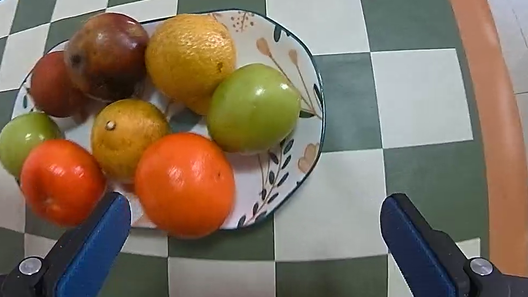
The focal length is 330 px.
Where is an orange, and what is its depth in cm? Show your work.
Position in the image: (182, 181)
Opposite edges: (162, 137), (209, 233)
Span in pixels = sqrt((209 - 162)^2 + (233 - 137)^2) = 107 px
True span ≈ 6.1 cm
Depth = focal length * true span / span in pixels = 330 * 6.1 / 107 = 18.8 cm
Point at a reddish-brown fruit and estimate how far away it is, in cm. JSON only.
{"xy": [105, 57], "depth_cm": 20.6}
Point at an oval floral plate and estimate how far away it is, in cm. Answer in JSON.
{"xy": [270, 176], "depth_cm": 22.0}
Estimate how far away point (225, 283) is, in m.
0.216
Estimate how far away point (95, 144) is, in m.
0.199
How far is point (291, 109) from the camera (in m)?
0.194
